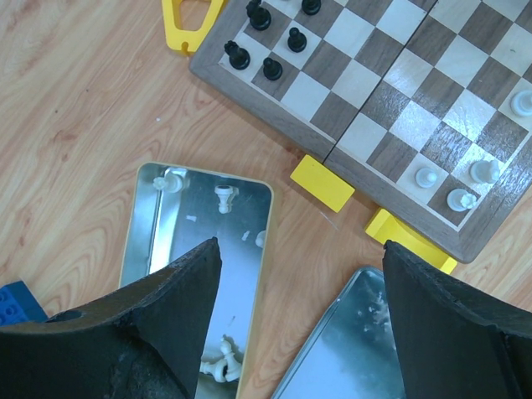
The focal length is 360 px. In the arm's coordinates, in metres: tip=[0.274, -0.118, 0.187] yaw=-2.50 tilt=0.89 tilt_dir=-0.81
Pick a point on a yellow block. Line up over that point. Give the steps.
Yellow block: at (312, 175)
Where the gripper would land: (331, 223)
Gap right in the image: about -0.014 m
Gap up in the image: about 0.041 m
Image right, in the arm's axes = (cos(yaw), sin(yaw)) = (cos(-2.50), sin(-2.50)) = (-0.801, -0.598)
Image up, in the arm's axes = (-sin(yaw), cos(yaw)) = (0.598, -0.801)
Move = gap right * image right + gap up * image up = -0.014 * (-0.801, -0.598) + 0.041 * (0.598, -0.801) = (0.036, -0.024) m
Target = tip + move = (0.274, -0.118) + (0.036, -0.024) = (0.310, -0.142) m
Length of the move = sqrt(0.036^2 + (-0.024)^2) = 0.043 m
Lined up to begin with (within 0.02 m)? 0.043 >= 0.02, so no
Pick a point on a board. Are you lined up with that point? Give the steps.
Board: at (388, 98)
Where the gripper would land: (331, 223)
Gap right in the image: about 0.047 m
Gap up in the image: about 0.102 m
Image right, in the arm's axes = (cos(yaw), sin(yaw)) = (cos(-2.50), sin(-2.50)) = (-0.801, -0.598)
Image up, in the arm's axes = (-sin(yaw), cos(yaw)) = (0.598, -0.801)
Move = gap right * image right + gap up * image up = 0.047 * (-0.801, -0.598) + 0.102 * (0.598, -0.801) = (0.023, -0.110) m
Target = tip + move = (0.274, -0.118) + (0.023, -0.110) = (0.297, -0.228) m
Length of the move = sqrt(0.023^2 + (-0.110)^2) = 0.112 m
Lined up (within 0.02 m)? 0.112 >= 0.02, so no
